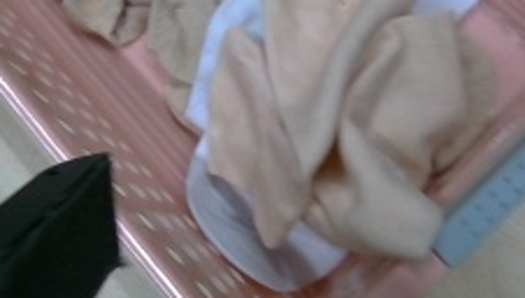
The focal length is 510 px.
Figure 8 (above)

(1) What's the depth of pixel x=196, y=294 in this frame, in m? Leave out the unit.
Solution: 0.154
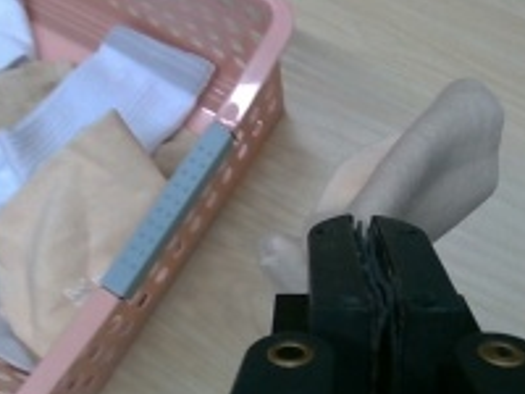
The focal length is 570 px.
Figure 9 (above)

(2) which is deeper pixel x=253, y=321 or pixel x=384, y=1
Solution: pixel x=384, y=1
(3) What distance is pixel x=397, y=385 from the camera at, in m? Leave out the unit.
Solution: 0.076
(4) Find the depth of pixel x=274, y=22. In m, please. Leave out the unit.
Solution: 0.251
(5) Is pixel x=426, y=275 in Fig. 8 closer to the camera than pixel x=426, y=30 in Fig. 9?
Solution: yes
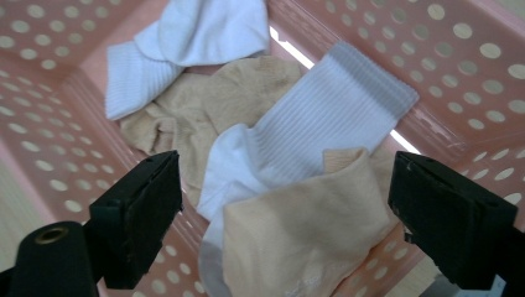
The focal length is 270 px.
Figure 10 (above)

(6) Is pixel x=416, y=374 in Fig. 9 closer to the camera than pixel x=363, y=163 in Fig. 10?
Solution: yes
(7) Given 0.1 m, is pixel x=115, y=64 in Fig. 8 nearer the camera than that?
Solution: no
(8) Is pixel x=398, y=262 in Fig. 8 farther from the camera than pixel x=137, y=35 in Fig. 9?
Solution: no
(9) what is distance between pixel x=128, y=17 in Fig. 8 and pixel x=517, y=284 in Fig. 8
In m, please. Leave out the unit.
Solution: 0.218
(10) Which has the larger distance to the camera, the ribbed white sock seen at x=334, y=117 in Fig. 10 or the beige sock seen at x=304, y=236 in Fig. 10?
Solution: ribbed white sock
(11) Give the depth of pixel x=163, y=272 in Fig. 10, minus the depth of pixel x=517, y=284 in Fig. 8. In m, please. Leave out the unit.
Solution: -0.059
